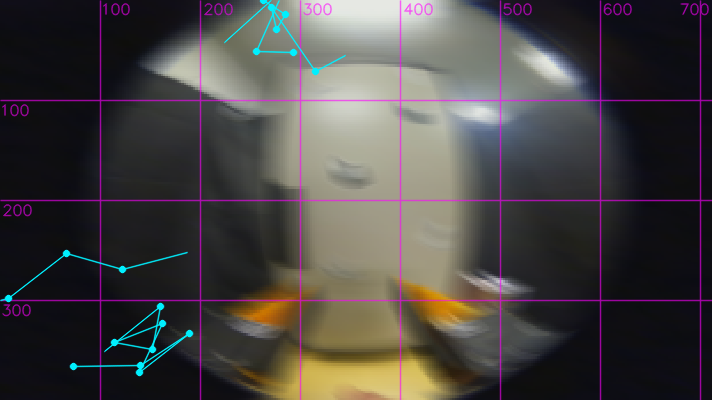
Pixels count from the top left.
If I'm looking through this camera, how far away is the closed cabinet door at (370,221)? 30.3 centimetres
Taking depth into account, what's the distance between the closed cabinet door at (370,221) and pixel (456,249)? 18.4 centimetres
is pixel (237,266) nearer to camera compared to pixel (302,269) no
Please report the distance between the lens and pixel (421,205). 30.8 centimetres
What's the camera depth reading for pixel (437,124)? 30.9 centimetres
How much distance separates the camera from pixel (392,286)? 30.8 centimetres
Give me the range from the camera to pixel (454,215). 31.3 centimetres
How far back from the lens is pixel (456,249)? 31.5 centimetres
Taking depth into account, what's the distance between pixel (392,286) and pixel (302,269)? 17.1 centimetres
